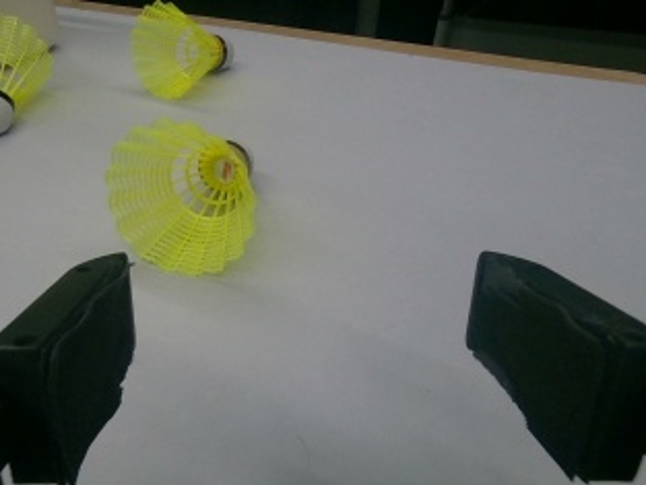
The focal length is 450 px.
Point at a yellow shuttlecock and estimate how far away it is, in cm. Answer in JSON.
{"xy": [178, 172], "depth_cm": 21.3}
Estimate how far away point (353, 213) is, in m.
0.224
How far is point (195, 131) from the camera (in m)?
0.185
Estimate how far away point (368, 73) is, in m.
0.370
